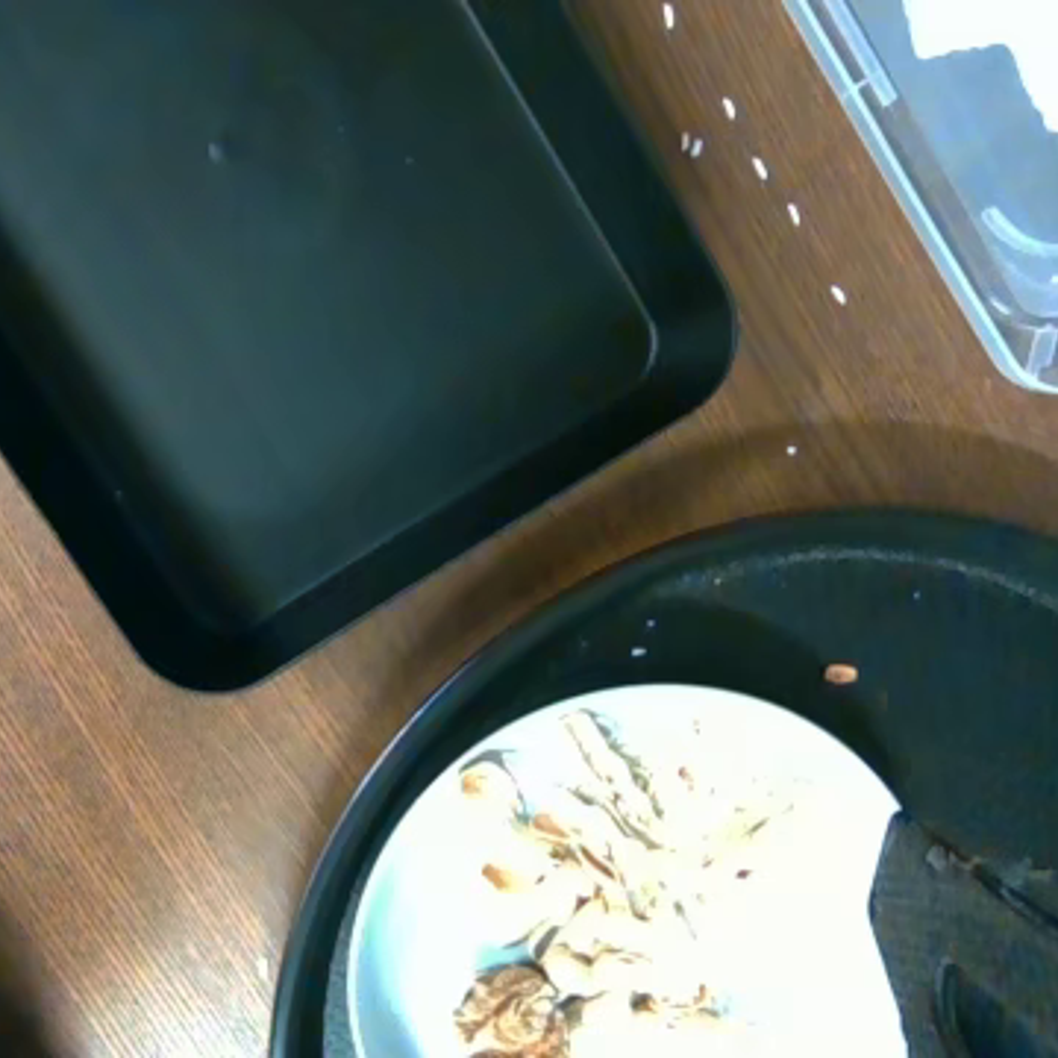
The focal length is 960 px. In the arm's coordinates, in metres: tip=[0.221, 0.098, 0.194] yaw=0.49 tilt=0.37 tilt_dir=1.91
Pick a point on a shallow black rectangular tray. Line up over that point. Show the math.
Shallow black rectangular tray: pixel (277, 236)
Going straight down, the gripper lands at: (379, 588)
Gap right in the image ≈ -0.030 m
Gap up in the image ≈ 0.105 m
Image right, in the arm's axes = (cos(yaw), sin(yaw)) = (cos(0.49), sin(0.49)) = (0.882, 0.471)
Image up, in the arm's axes = (-sin(yaw), cos(yaw)) = (-0.471, 0.882)
Move = gap right × image right + gap up × image up = -0.030 × (0.882, 0.471) + 0.105 × (-0.471, 0.882) = (-0.076, 0.078) m
Target = tip + move = (0.221, 0.098) + (-0.076, 0.078) = (0.145, 0.176) m
Distance to move = √((-0.076)² + 0.078²) = 0.109 m
Lined up already (within 0.02 m)? 0.109 ≥ 0.02, so no
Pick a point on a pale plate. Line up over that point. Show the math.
Pale plate: pixel (806, 988)
Going straight down, the gripper lands at: (379, 588)
Gap right in the image ≈ 0.143 m
Gap up in the image ≈ -0.138 m
Image right, in the arm's axes = (cos(yaw), sin(yaw)) = (cos(0.49), sin(0.49)) = (0.882, 0.471)
Image up, in the arm's axes = (-sin(yaw), cos(yaw)) = (-0.471, 0.882)
Move = gap right × image right + gap up × image up = 0.143 × (0.882, 0.471) + (-0.138) × (-0.471, 0.882) = (0.191, -0.054) m
Target = tip + move = (0.221, 0.098) + (0.191, -0.054) = (0.412, 0.044) m
Distance to move = √(0.191² + (-0.054)²) = 0.198 m
Lined up already (within 0.02 m)? 0.198 ≥ 0.02, so no
